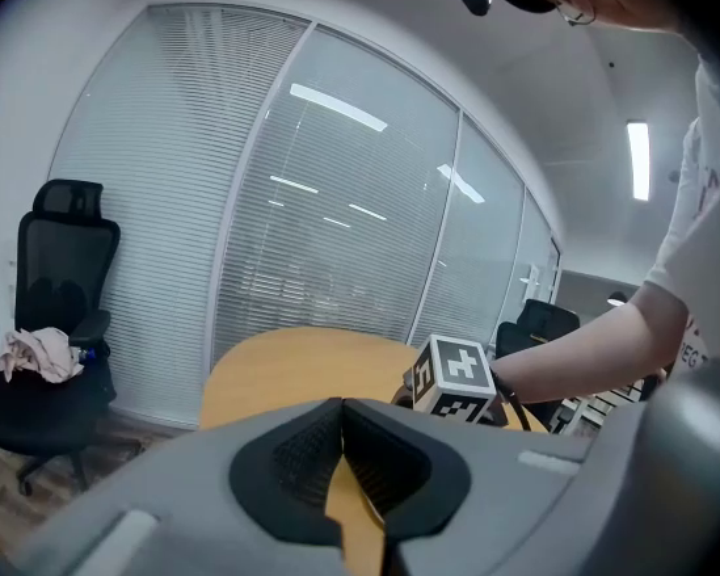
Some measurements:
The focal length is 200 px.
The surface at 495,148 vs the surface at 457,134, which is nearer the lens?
surface at 457,134
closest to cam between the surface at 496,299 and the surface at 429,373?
surface at 429,373
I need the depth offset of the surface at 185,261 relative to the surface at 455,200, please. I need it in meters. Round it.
-0.56
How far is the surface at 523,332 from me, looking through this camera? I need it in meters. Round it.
0.88
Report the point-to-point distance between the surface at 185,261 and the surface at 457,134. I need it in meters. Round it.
1.77
